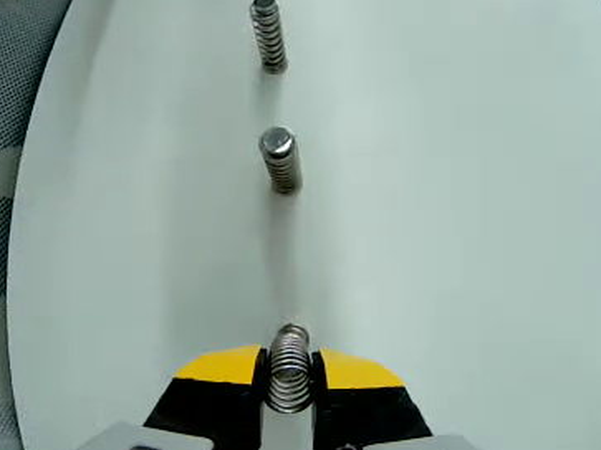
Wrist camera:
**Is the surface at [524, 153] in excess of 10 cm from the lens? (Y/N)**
Y.

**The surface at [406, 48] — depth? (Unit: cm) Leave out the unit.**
20.5

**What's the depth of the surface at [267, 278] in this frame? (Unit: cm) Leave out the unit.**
18.4

